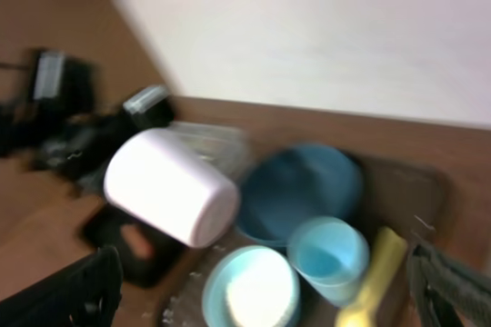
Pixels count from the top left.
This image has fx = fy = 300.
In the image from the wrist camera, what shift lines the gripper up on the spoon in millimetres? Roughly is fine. 129mm to the right; 218mm down
